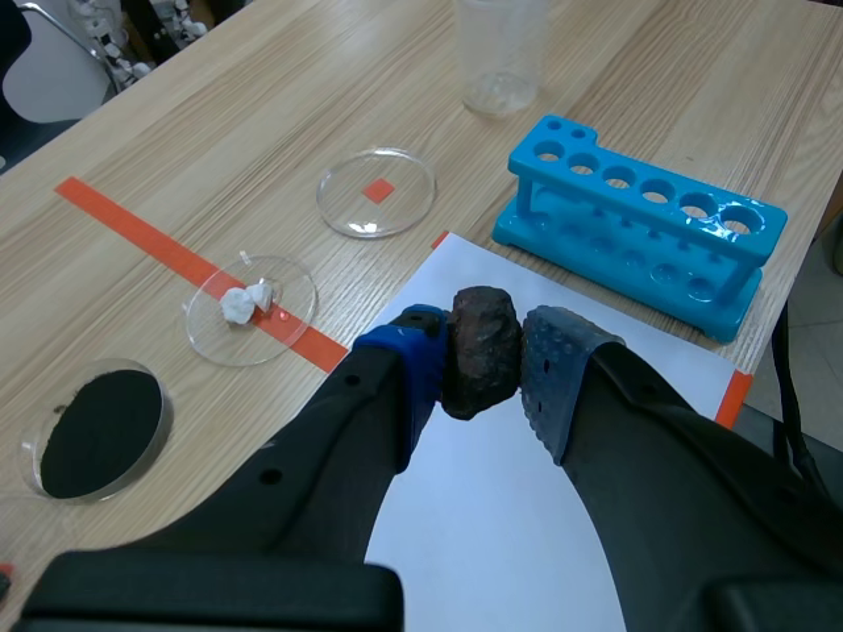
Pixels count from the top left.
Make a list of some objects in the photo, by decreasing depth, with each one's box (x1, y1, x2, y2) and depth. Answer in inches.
1. clear petri dish: [316, 147, 436, 238], 15.9 in
2. clear plastic cup: [454, 0, 548, 115], 15.3 in
3. clear petri dish: [186, 253, 317, 366], 13.4 in
4. white crumpled piece: [220, 287, 256, 325], 13.4 in
5. blue test tube rack: [493, 116, 786, 342], 13.0 in
6. black powder: [40, 370, 162, 499], 12.4 in
7. clear petri dish: [18, 358, 174, 502], 12.1 in
8. clear petri dish: [0, 495, 78, 620], 11.3 in
9. white paper sheet: [367, 234, 734, 632], 10.5 in

